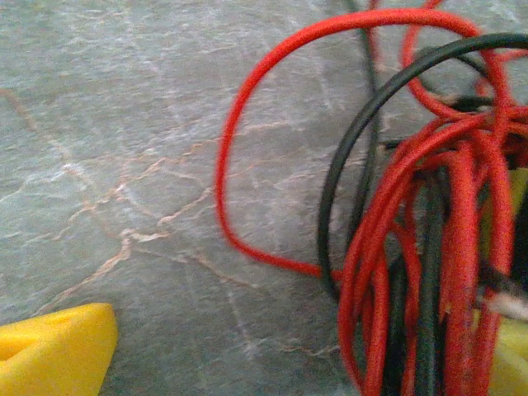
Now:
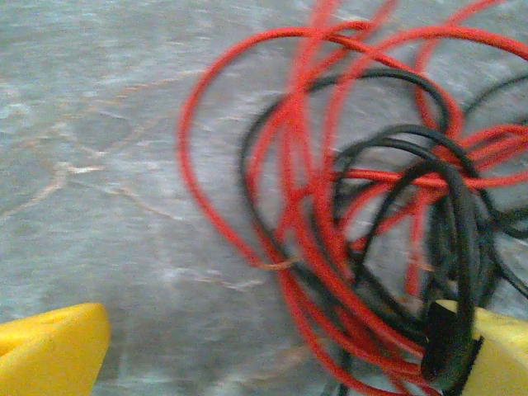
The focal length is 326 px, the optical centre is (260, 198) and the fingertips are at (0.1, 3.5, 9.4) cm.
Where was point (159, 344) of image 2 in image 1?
out of view
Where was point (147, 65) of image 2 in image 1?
[213, 119]
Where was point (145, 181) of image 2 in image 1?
[218, 248]
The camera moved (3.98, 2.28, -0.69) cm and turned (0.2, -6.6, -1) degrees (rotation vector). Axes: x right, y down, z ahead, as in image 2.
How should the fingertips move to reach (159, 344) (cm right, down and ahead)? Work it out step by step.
In image 1: out of view, so can't triangulate
Estimated depth ≈ 11.0 cm
Right of the camera = (x - centre x) * depth / focal length = (159 - 260) * 11.0 / 326 = -3.4 cm
Down from the camera = (y - centre y) * depth / focal length = (344 - 198) * 11.0 / 326 = 4.9 cm
From the fingertips = (right, down, depth) - fingertips = (-3.4, 4.9, 11.0) - (0.1, 3.5, 9.4) = (-3.5, 1.4, 1.6) cm
Between the fingers? no
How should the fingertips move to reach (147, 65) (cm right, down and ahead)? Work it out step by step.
In image 1: (213, 119)
Lens distortion: small
Corrected for the turn = (213, 119) rotated by (-0.2, 6.6, 1) degrees = (252, 120)
Shift in x = 252 - 147 = 105 px
Pixels from centre = 252 - 260 = -8 px
Depth = (focal length * move right - pixels from centre * move ahead) / shift = (326 * 3.98 - (-8) * (-0.69)) / 105 = (1297.48 - 5.52) / 105 = 1291.96 / 105 = 12.3 cm
Right of the camera = (x - centre x) * depth / focal length = (147 - 260) * 12.3 / 326 = -4.3 cm
Down from the camera = (y - centre y) * depth / focal length = (65 - 198) * 12.3 / 326 = -5.0 cm
From the fingertips = (right, down, depth) - fingertips = (-4.3, -5.0, 12.3) - (0.1, 3.5, 9.4) = (-4.4, -8.5, 2.9) cm
Between the fingers? no
